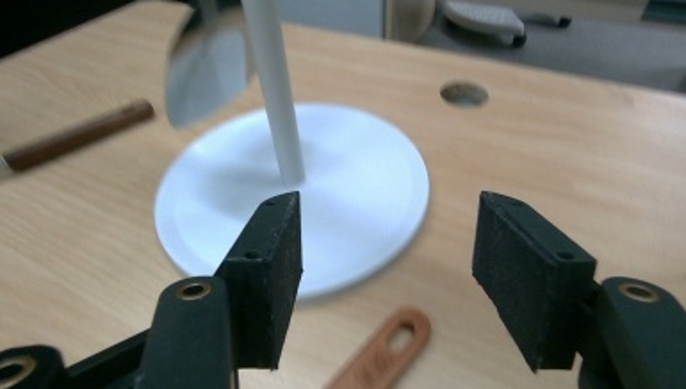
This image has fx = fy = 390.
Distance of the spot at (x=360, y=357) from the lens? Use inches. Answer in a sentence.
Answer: The spot at (x=360, y=357) is at a depth of 8.1 in.
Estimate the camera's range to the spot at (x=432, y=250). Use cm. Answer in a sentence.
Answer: The camera sees the spot at (x=432, y=250) at a depth of 26.1 cm.
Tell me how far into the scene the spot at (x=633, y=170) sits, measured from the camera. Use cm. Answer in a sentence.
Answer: The distance from the camera to the spot at (x=633, y=170) is 30.7 cm.
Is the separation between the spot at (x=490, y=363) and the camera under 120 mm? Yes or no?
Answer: no
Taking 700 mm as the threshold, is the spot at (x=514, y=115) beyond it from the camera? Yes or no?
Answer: no
